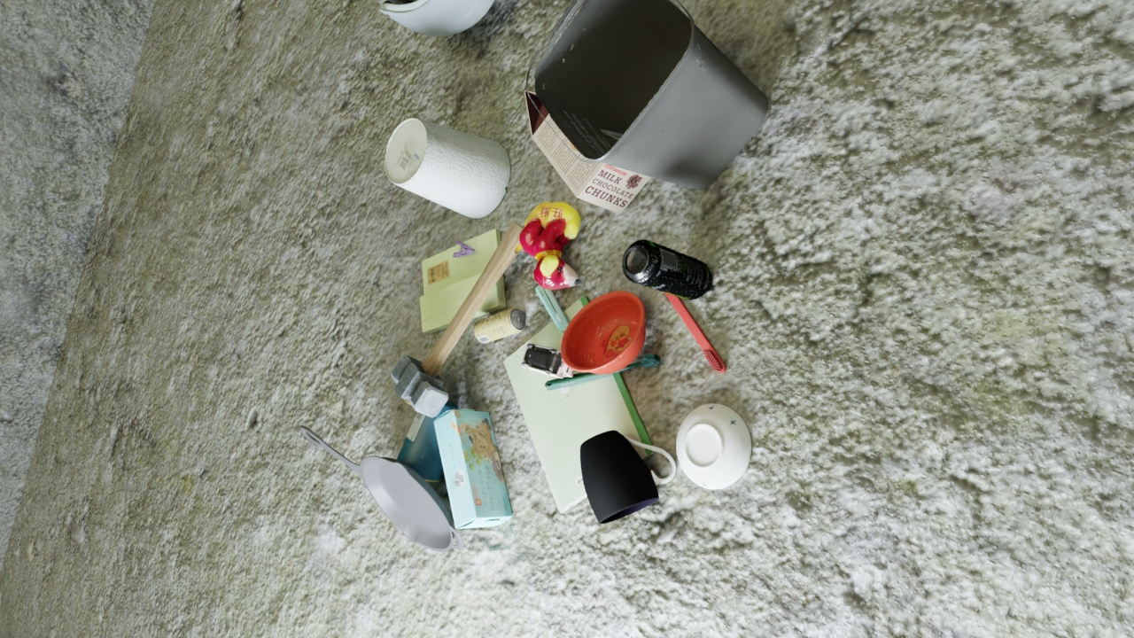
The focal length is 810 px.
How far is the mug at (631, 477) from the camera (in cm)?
103.2
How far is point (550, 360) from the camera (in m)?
1.138
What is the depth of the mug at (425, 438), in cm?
129.8
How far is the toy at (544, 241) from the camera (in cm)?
118.9
